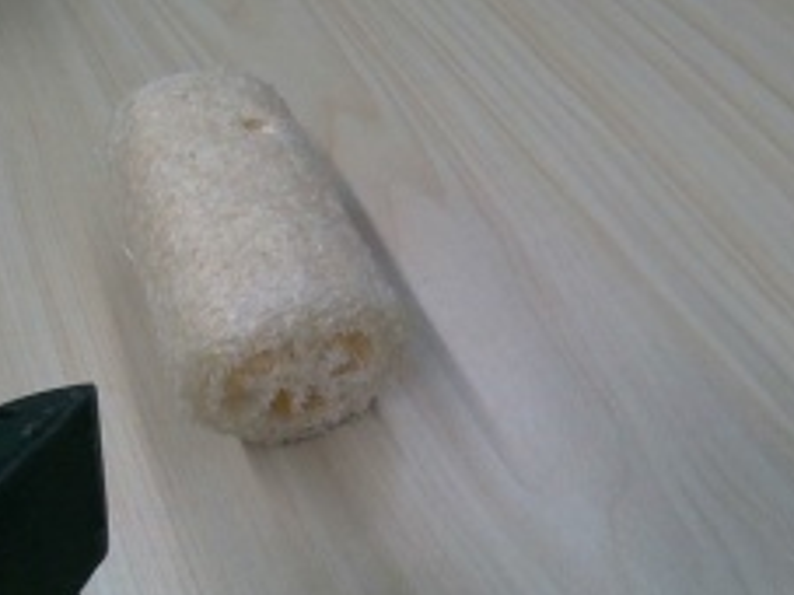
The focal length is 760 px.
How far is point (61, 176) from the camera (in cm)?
22.7
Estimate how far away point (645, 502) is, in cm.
16.6
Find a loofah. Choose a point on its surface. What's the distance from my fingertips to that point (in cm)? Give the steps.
Where the fingertips would meet: at (440, 401), depth ~ 11.2 cm
Loofah: at (253, 260), depth ~ 14.4 cm
Ahead = object depth - fingertip depth = 14.4 - 11.2 = 3.2 cm
Right of the fingertips ~ -3.3 cm
Down from the fingertips ~ -2.5 cm
Straight-line distance = sqrt(ahead**2 + right**2 + down**2) = sqrt(3.2**2 + (-3.3)**2 + (-2.5)**2) = 5.2 cm
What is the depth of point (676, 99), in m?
0.232
